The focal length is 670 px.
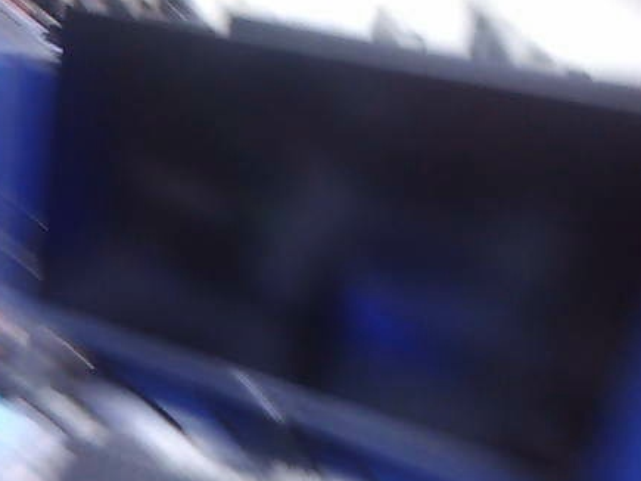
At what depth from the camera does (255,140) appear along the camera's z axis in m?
0.589

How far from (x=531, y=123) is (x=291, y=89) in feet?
0.647

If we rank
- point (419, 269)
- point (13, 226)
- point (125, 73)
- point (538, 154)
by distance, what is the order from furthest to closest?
1. point (13, 226)
2. point (125, 73)
3. point (419, 269)
4. point (538, 154)

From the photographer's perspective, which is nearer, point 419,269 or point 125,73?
point 419,269

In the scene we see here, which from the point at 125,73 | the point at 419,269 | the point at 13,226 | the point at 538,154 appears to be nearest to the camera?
the point at 538,154

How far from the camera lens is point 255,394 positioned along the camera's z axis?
657mm

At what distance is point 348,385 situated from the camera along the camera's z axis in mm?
620

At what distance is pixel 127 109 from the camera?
0.627 m

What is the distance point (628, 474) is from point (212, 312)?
440 mm

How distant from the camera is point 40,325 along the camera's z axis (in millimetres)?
791

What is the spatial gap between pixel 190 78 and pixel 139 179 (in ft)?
0.369

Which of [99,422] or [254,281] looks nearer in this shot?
[254,281]

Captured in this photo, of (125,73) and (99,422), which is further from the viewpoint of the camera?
(99,422)

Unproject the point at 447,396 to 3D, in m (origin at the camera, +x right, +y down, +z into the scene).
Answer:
(0.111, 0.136, 0.588)

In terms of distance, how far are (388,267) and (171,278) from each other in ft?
0.723

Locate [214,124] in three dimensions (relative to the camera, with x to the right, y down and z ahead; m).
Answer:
(-0.095, -0.104, 0.599)

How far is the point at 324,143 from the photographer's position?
56.7 cm

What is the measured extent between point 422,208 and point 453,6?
190.4cm

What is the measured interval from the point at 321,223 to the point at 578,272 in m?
0.212

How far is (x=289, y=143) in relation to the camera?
1.897 feet

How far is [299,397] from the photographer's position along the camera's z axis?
0.640m

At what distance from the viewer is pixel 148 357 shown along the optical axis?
0.709 m

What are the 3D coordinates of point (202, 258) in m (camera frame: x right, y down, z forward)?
(-0.113, 0.018, 0.639)
